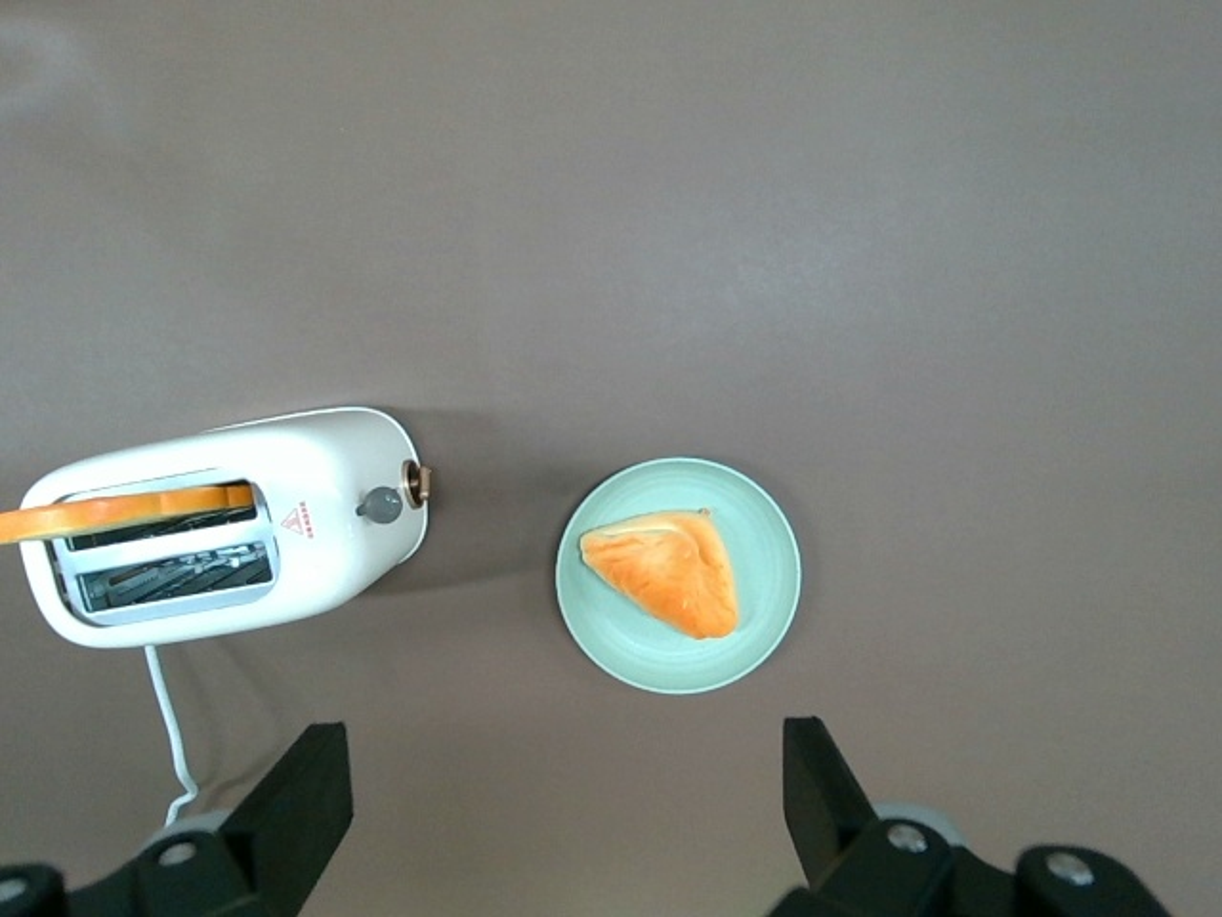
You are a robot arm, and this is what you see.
Input: Would someone who claims the toaster lies left of the image centre be mistaken?
Output: no
Input: The toaster would linger in the frame longest under a pan in which direction, left or right?
Output: left
